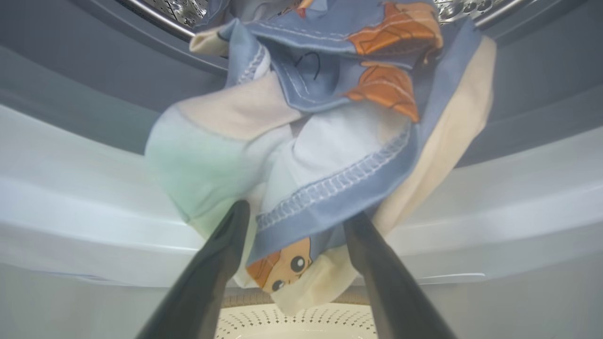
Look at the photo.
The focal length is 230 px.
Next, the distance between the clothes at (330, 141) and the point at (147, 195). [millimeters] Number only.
111
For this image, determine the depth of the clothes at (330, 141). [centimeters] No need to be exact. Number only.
8
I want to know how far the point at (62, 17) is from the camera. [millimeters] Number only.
94
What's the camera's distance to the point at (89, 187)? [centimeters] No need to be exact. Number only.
12
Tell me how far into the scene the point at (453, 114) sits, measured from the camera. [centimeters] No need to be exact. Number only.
8
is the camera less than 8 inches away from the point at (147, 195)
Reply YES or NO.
YES
